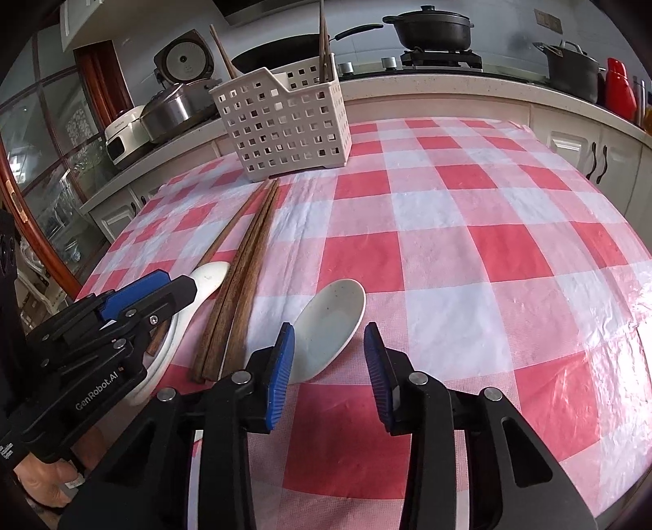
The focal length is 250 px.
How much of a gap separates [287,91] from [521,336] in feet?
0.991

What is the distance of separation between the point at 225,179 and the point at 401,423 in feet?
1.386

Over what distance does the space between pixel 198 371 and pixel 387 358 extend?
4.60 inches

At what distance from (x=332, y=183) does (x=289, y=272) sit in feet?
0.435

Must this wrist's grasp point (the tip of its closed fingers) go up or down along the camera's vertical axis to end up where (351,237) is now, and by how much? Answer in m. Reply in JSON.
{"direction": "up", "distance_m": 0.062}

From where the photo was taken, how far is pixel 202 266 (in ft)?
0.637

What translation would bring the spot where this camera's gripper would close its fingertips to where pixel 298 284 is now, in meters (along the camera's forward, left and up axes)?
(0.041, 0.021, 0.027)

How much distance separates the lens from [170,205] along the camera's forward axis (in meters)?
0.385

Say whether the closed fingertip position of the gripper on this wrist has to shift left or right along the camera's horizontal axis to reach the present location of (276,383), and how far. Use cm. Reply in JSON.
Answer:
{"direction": "left", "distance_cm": 1.8}

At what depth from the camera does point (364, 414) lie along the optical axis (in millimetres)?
103

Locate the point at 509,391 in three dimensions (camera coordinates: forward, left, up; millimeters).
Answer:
(88, -88, -59)

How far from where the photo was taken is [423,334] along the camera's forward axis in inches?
4.88

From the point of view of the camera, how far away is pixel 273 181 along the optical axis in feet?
0.986

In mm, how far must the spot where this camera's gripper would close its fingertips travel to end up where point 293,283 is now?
56

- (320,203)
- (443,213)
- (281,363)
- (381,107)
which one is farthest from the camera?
(381,107)

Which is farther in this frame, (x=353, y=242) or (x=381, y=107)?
(x=381, y=107)

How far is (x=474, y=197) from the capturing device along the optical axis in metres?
0.195

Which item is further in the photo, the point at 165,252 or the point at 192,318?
the point at 165,252

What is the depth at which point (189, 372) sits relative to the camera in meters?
0.139

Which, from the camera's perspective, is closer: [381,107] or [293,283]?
[293,283]

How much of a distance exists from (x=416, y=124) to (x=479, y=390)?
43.7 cm

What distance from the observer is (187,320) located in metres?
0.163

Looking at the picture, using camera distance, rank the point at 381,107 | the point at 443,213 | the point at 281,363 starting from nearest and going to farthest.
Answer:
the point at 281,363
the point at 443,213
the point at 381,107

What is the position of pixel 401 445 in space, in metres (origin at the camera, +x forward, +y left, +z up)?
(0.088, -0.033, -0.078)

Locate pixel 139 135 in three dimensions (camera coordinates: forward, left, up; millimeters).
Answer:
(701, 763, 546)

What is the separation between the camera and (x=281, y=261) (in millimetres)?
192

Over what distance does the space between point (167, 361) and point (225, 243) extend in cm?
12.8
